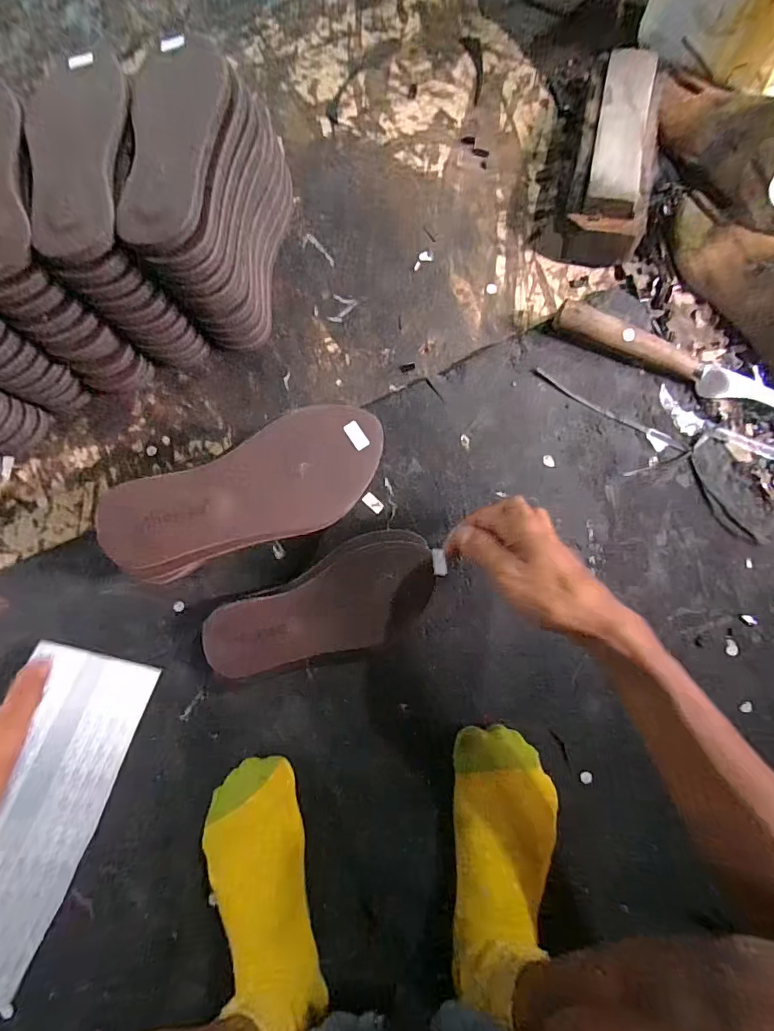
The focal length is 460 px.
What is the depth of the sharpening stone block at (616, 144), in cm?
51.9
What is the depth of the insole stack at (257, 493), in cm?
39.3
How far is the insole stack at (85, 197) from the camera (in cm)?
47.8
